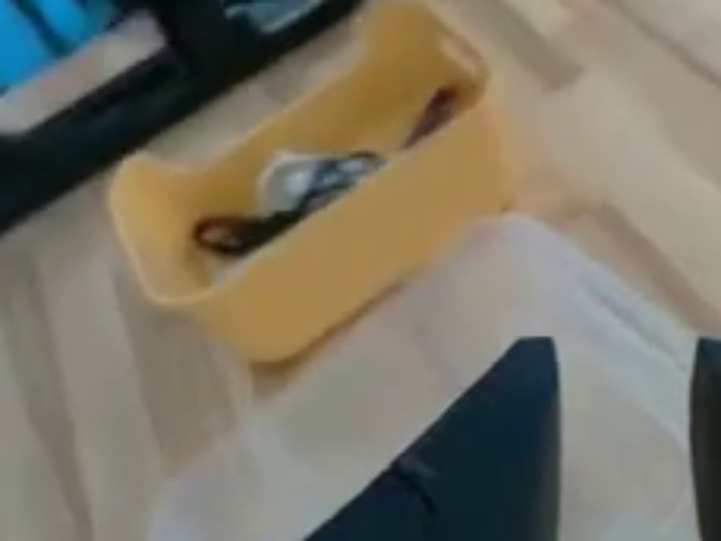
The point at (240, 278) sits 49.2 centimeters from the camera.
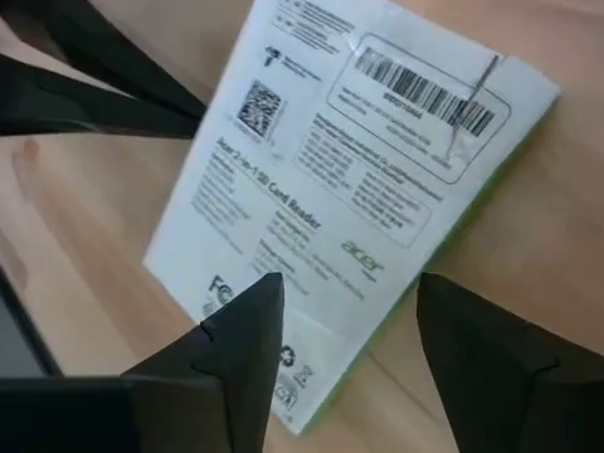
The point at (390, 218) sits 10.7 centimeters from the camera.
